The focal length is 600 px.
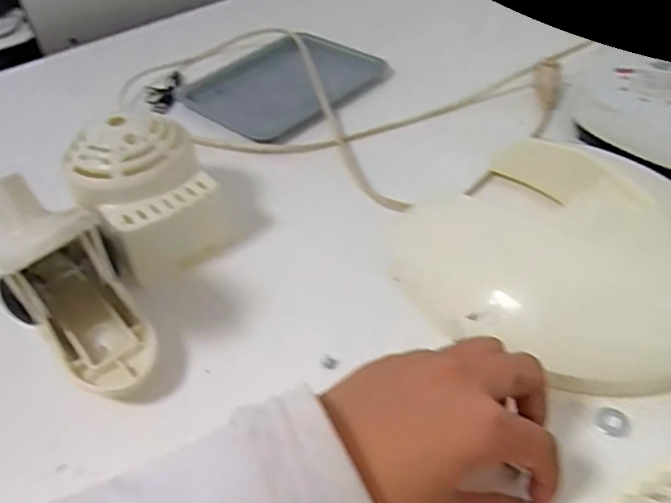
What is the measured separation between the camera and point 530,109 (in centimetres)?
51.4

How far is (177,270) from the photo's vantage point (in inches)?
15.25

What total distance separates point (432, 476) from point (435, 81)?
0.431m

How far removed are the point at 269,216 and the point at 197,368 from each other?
5.12 inches

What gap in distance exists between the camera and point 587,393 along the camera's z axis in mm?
312

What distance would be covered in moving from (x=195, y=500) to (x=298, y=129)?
0.352 metres

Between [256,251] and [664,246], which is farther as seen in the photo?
[256,251]

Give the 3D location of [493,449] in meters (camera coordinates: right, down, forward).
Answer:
(0.060, 0.076, 0.229)

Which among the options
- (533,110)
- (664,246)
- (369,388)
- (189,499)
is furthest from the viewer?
(533,110)

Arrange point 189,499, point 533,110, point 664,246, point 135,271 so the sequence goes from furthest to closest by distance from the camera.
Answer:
point 533,110, point 135,271, point 664,246, point 189,499

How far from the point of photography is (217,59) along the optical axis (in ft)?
2.000

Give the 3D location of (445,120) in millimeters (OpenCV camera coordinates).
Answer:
(95, -113, 516)

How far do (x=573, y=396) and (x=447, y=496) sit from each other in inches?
4.67

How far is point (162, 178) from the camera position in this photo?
1.248 feet

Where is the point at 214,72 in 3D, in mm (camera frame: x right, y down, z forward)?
(-118, -175, 583)

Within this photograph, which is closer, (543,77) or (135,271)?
(135,271)

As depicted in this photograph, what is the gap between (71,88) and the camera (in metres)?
0.620

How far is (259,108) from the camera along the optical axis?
54.7 centimetres

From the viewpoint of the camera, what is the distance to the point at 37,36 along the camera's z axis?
0.691m

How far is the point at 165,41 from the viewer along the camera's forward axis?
2.230 feet

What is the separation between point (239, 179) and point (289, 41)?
0.227 m

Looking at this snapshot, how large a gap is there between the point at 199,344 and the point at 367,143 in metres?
0.222

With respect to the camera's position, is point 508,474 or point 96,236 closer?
point 508,474
